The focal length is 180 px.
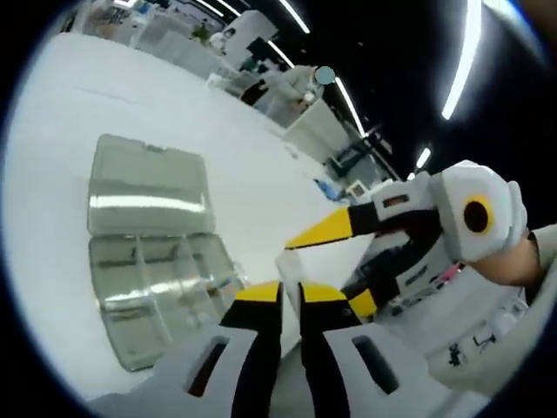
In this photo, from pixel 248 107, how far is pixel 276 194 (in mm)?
848

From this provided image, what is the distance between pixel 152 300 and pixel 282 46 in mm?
4764

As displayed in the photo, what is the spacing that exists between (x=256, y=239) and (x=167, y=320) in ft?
0.756

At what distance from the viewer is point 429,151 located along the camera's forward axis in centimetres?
308.7

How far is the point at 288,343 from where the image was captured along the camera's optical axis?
226 mm

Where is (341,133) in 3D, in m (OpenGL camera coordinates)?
(0.458, 0.573, -1.423)

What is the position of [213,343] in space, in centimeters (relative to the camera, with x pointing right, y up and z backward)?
(-2.6, -5.1, -4.9)

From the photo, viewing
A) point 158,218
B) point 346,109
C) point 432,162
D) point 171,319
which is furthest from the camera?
point 346,109

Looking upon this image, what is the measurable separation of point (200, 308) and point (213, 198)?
0.672ft

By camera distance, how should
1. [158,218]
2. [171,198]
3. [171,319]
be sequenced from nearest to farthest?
1. [171,319]
2. [158,218]
3. [171,198]

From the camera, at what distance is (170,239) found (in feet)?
0.540

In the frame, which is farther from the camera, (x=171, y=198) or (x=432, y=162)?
(x=432, y=162)

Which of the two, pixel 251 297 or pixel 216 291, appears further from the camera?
pixel 216 291

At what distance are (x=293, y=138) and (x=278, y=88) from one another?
1.794 ft

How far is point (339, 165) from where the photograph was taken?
1.979m

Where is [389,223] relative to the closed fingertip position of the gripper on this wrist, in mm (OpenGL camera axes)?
(82, 34, -2)

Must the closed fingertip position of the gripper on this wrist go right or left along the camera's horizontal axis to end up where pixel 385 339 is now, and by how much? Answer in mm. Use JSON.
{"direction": "right", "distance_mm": 40}

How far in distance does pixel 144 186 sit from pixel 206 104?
0.587 metres

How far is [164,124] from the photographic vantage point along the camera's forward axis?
0.338m

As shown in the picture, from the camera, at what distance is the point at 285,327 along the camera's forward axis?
0.247 m

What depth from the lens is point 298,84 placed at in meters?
1.331

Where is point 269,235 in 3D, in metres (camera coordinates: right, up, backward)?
(-0.037, -0.070, -0.387)

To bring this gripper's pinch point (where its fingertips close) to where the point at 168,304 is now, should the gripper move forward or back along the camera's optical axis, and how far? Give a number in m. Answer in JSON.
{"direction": "forward", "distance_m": 0.025}

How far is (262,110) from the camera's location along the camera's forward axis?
4.592 ft

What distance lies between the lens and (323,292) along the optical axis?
0.296 feet

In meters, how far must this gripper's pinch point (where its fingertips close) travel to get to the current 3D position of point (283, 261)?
0.011

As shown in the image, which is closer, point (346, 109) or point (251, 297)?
point (251, 297)
